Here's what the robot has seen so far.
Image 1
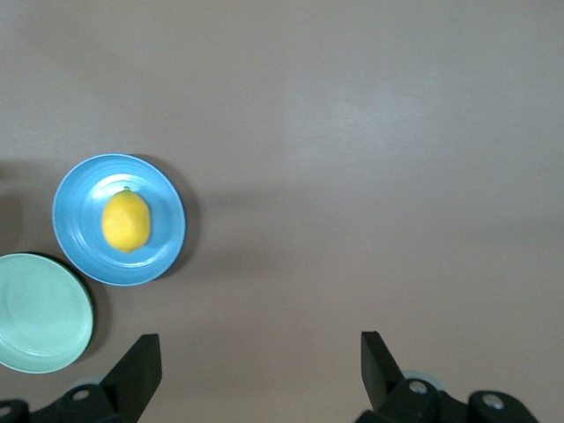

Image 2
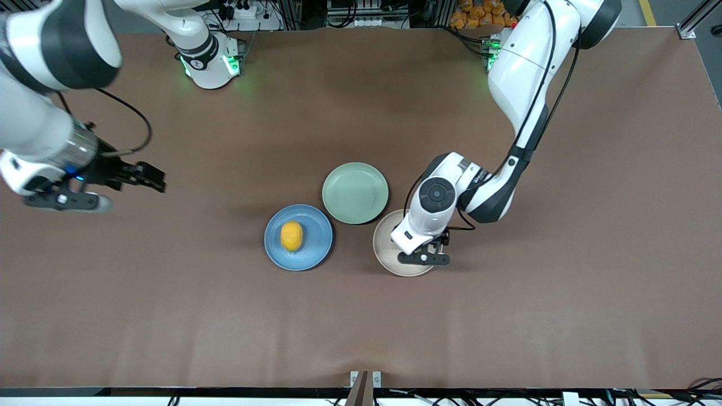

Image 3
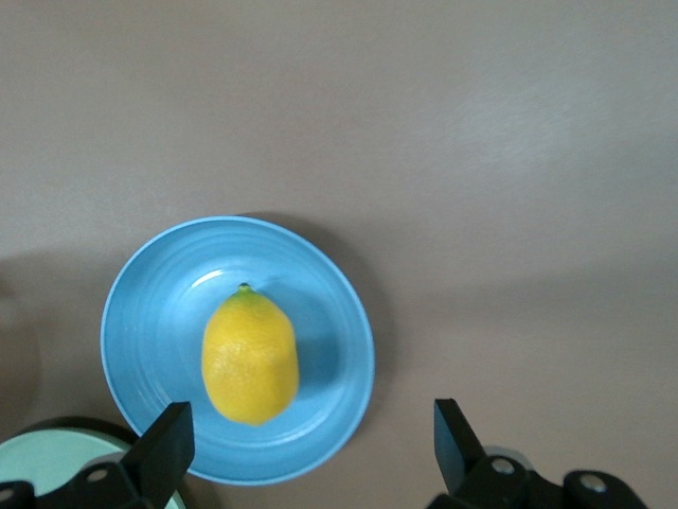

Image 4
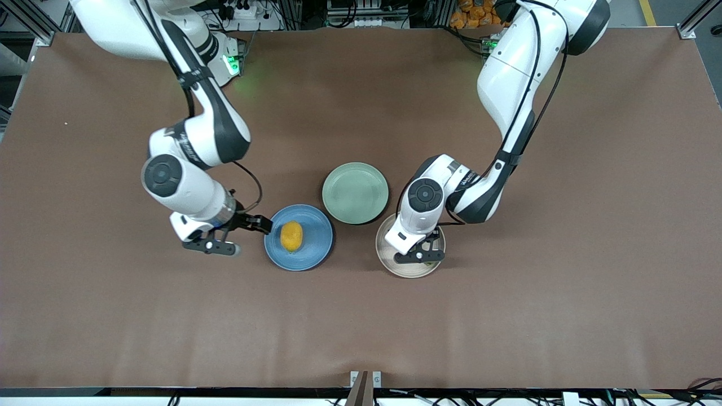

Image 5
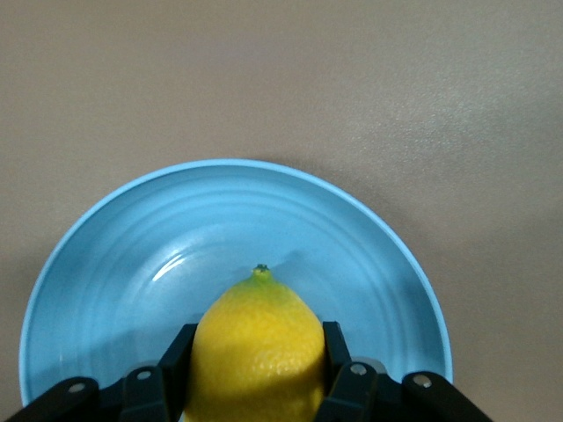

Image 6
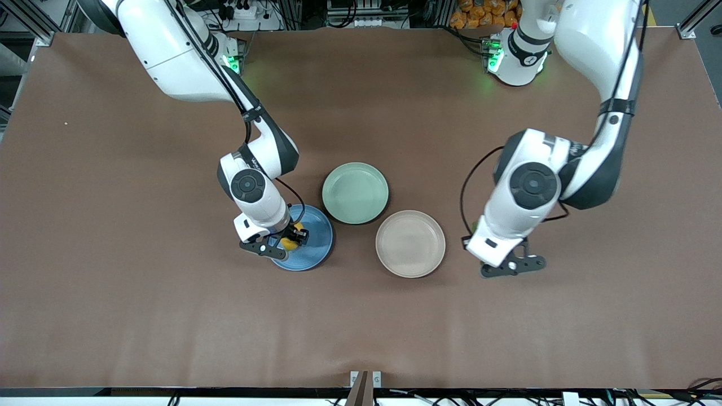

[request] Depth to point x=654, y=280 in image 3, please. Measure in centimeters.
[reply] 27 cm.
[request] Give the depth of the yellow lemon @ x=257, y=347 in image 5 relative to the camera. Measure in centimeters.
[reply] 12 cm.
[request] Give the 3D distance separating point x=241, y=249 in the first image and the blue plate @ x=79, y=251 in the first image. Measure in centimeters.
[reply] 25 cm.
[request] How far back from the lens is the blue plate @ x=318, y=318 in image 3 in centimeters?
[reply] 29 cm.
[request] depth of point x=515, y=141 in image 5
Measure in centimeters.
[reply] 16 cm.
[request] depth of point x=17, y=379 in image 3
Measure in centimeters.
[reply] 34 cm.
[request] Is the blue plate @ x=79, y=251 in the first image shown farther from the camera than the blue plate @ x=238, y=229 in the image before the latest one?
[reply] Yes.
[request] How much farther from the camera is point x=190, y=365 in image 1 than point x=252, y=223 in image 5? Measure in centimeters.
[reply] 39 cm.
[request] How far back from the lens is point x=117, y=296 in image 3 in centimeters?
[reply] 29 cm.
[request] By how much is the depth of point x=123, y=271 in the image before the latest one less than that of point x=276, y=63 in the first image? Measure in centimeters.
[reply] 30 cm.
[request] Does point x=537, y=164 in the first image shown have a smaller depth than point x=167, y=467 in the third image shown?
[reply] No.
